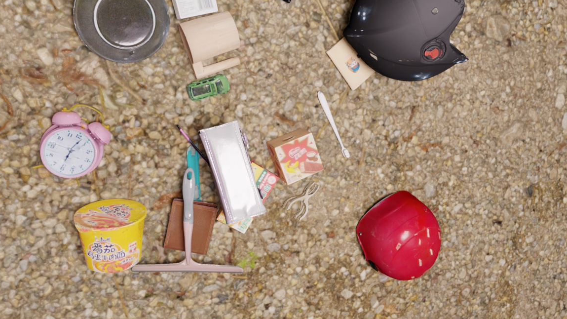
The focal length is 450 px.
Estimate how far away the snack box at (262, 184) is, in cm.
105.0
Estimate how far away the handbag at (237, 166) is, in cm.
95.1
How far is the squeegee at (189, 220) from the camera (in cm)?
97.7
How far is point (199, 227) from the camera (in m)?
0.998
